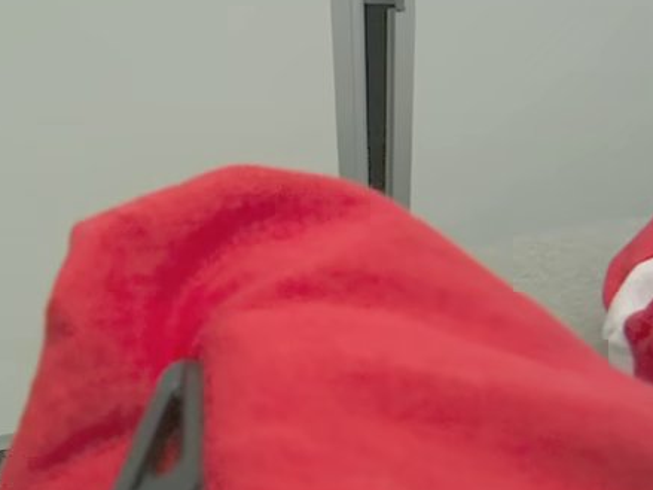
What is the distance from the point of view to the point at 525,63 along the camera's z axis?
77.1 cm

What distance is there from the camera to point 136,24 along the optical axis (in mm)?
666

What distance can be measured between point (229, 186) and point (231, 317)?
0.024m

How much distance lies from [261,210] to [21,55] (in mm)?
629

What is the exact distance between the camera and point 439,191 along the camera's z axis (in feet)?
2.648

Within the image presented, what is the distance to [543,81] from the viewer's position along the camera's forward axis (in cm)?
78.3

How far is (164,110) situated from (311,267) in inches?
25.03

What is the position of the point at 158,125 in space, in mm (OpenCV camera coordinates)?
(-164, -114, 704)

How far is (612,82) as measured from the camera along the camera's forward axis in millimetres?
800

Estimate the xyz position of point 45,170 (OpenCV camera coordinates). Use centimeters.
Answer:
(-27.4, -7.4, 69.2)

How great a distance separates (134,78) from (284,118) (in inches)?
5.86

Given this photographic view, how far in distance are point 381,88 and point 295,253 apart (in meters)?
0.676

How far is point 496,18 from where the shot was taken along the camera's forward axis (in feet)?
2.452

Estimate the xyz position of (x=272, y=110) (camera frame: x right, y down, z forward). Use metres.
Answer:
(-0.056, -0.128, 0.729)

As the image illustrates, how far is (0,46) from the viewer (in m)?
0.644

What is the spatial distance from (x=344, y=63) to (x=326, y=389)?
2.204 feet

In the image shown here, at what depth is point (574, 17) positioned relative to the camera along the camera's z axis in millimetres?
765

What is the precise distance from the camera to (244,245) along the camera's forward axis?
0.104 m
